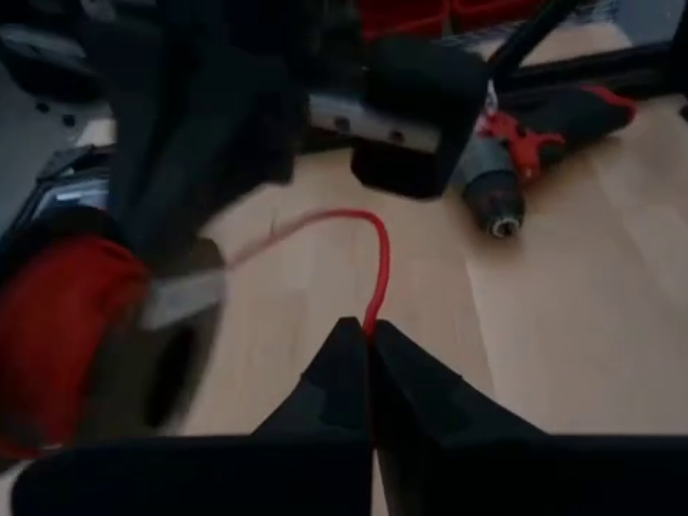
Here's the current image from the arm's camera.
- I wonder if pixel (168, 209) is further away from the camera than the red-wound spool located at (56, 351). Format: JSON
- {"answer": true}
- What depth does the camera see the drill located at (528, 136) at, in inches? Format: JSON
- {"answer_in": 16.1}
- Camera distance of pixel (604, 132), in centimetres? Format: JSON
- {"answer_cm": 42.8}
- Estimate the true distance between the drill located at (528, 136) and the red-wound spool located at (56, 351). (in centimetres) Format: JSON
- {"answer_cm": 40.4}
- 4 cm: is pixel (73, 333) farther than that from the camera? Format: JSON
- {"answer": true}
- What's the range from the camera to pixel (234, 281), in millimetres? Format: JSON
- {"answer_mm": 417}
